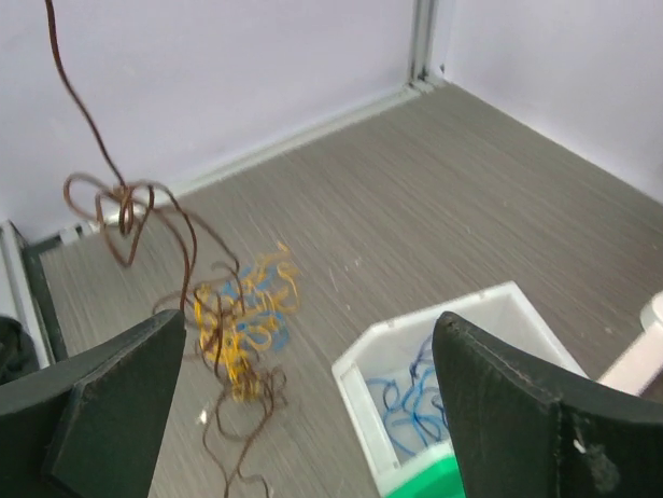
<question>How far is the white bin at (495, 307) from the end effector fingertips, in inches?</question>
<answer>Roughly 13 inches.</answer>
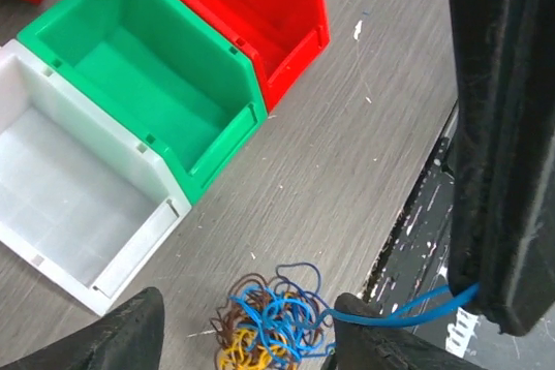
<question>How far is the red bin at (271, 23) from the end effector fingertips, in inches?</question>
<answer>Roughly 17 inches.</answer>
